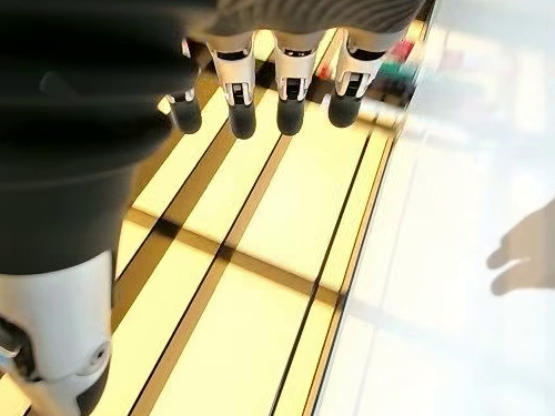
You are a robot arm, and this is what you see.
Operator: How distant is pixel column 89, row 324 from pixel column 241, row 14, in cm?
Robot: 7.6cm.
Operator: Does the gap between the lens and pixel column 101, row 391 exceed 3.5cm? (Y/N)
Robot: Y.
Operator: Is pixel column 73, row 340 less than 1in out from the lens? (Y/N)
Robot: N.
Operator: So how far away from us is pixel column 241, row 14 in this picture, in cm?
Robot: 8.0cm.
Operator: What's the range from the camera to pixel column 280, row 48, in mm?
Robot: 136mm.
